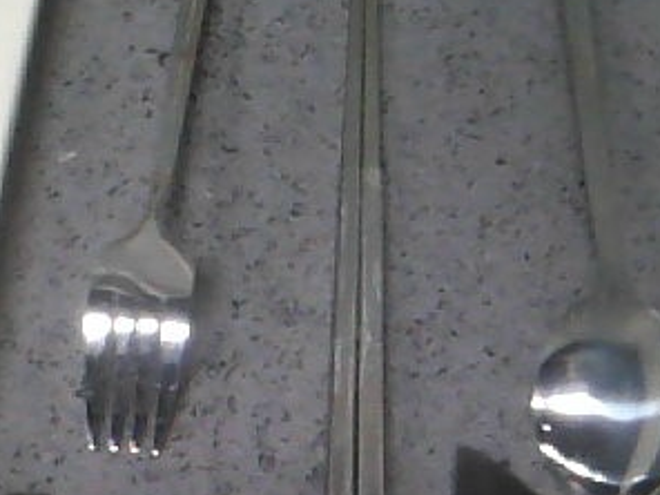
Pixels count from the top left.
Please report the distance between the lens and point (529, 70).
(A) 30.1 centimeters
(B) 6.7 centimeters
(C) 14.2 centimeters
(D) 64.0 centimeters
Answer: A
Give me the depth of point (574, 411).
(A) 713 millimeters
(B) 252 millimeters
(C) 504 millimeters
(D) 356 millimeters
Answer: B
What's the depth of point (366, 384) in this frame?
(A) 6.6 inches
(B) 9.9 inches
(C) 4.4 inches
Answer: B
